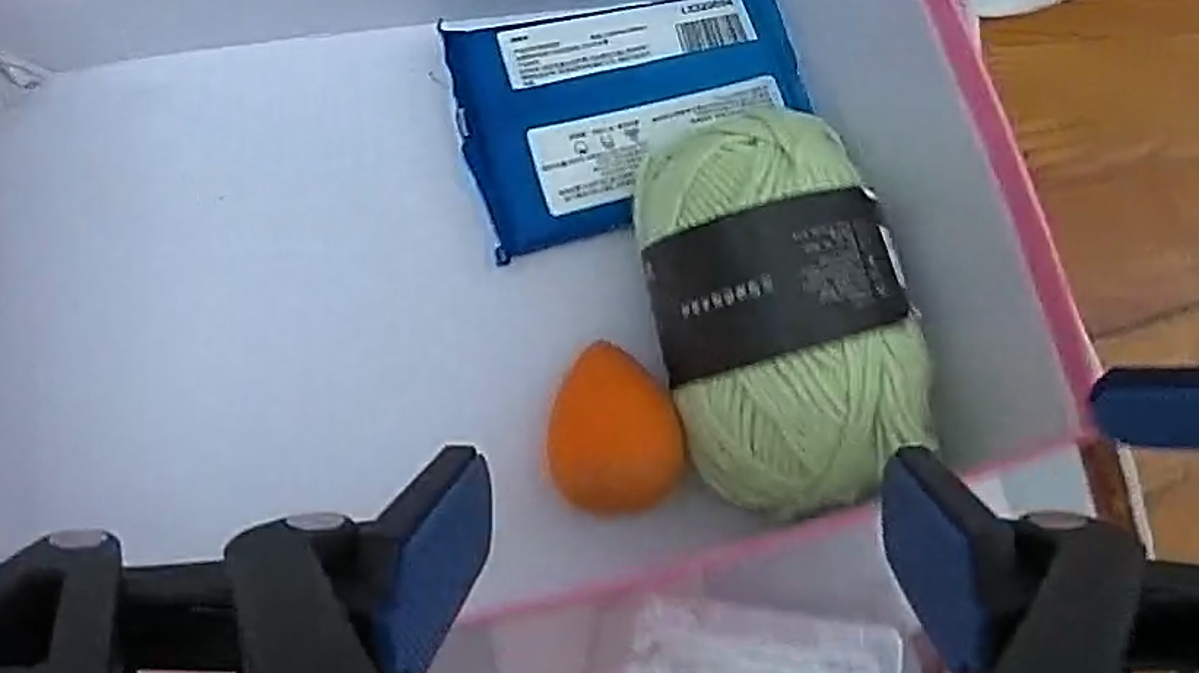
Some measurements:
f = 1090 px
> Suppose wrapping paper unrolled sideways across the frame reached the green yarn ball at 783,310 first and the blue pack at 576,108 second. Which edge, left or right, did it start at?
right
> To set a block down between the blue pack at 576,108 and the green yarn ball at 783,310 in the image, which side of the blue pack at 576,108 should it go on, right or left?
right
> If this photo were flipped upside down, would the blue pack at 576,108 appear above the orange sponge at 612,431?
no
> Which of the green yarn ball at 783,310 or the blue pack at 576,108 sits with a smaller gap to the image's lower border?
the green yarn ball
